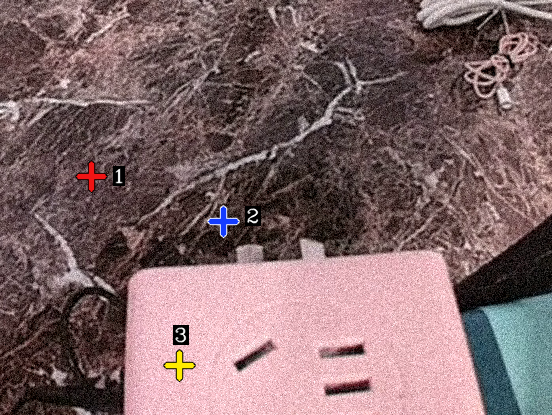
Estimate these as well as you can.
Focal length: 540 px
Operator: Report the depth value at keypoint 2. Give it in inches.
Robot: about 12.7 in
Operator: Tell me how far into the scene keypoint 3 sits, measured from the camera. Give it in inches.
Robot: about 3.4 in
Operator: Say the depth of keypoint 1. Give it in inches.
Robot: about 12.6 in
